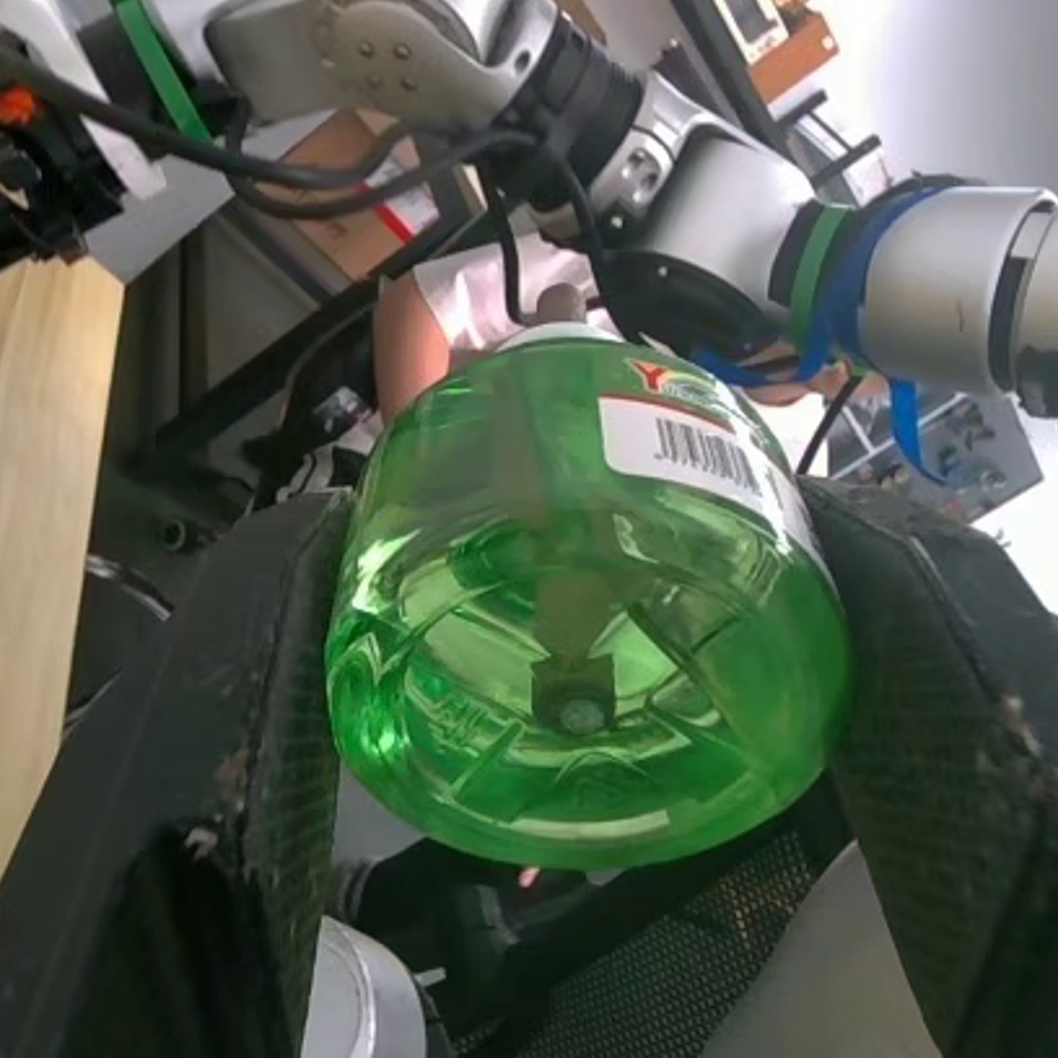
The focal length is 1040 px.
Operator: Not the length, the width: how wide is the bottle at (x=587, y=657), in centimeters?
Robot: 4.0
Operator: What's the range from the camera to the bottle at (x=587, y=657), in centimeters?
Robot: 8.1
